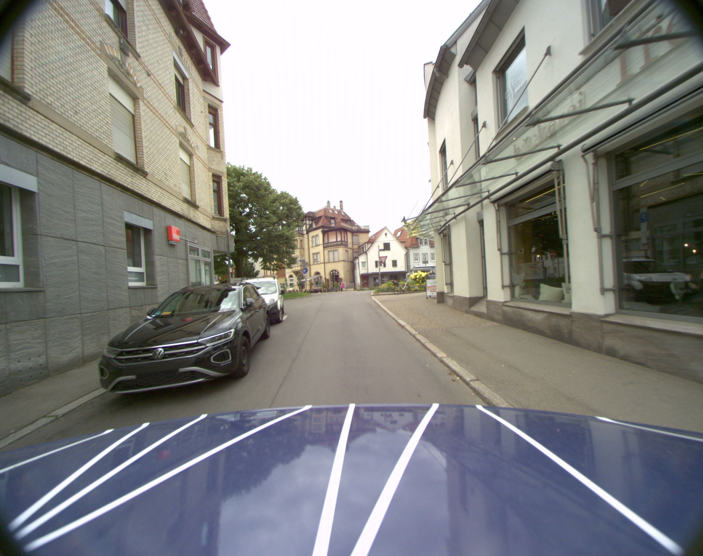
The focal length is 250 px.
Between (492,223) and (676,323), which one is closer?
(676,323)

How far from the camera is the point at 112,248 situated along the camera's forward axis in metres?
5.82

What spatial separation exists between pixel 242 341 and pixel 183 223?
23.8 feet

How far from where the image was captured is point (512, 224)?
6.00 meters

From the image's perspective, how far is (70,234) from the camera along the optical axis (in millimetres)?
4802

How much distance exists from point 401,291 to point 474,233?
38.2ft

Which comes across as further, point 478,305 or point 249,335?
point 478,305

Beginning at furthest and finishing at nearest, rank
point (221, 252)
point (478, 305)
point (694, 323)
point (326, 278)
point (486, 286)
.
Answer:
point (326, 278) > point (221, 252) > point (478, 305) > point (486, 286) > point (694, 323)

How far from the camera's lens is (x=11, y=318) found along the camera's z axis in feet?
12.5

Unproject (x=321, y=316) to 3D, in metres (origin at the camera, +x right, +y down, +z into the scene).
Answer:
(-1.33, 1.53, 10.52)

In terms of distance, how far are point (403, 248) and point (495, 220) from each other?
1412 inches

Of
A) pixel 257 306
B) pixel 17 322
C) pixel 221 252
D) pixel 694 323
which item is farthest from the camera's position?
pixel 221 252

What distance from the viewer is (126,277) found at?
21.4ft

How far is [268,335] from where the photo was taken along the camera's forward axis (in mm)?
6884

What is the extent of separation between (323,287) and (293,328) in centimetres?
3434

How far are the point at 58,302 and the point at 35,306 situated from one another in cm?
40

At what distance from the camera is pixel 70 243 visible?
4.80 metres

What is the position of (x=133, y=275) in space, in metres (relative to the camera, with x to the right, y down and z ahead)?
(-6.02, -0.15, 6.78)

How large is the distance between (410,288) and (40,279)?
1849cm

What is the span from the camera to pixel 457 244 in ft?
27.4

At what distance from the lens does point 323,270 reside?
4459 cm

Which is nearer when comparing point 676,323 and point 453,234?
point 676,323

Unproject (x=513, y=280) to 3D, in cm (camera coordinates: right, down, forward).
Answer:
(389, 0, 601)
